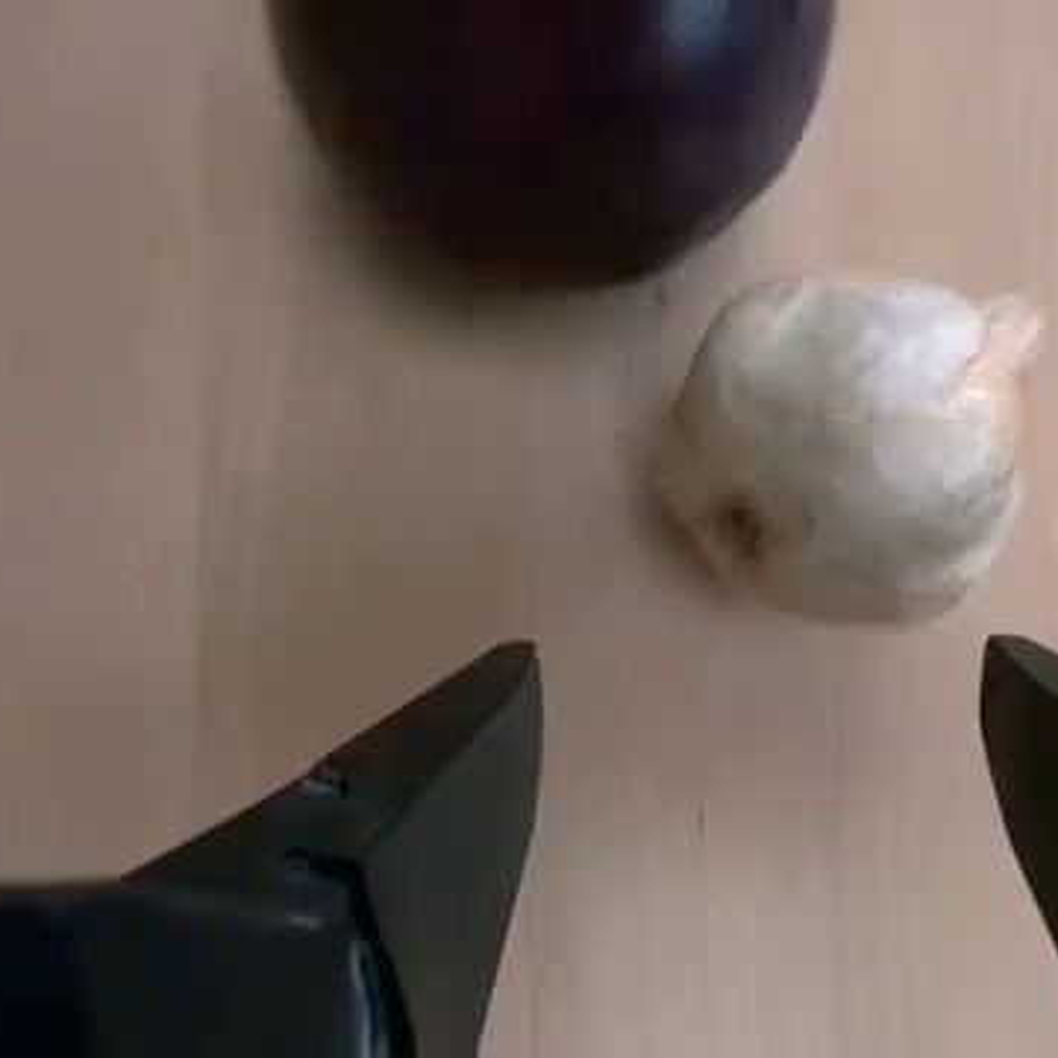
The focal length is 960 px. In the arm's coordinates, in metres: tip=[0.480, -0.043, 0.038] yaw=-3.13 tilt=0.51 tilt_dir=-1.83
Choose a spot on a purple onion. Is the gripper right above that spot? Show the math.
Purple onion: pixel (551, 121)
Going straight down, the gripper lands at: (696, 688)
Error right in the picture ≈ -0.024 m
Error up in the picture ≈ 0.061 m
Picture right, in the arm's axes = (cos(yaw), sin(yaw)) = (cos(-3.13), sin(-3.13)) = (-1.000, -0.012)
Picture up, in the arm's axes = (-sin(yaw), cos(yaw)) = (0.012, -1.000)
Move = error right * picture right + error up * picture up = -0.024 * (-1.000, -0.012) + 0.061 * (0.012, -1.000) = (0.025, -0.061) m
Goal = tip + move = (0.480, -0.043) + (0.025, -0.061) = (0.505, -0.104) m
Length of the move = sqrt(0.025^2 + (-0.061)^2) = 0.066 m
Lined up (within 0.02 m)? 0.066 >= 0.02, so no
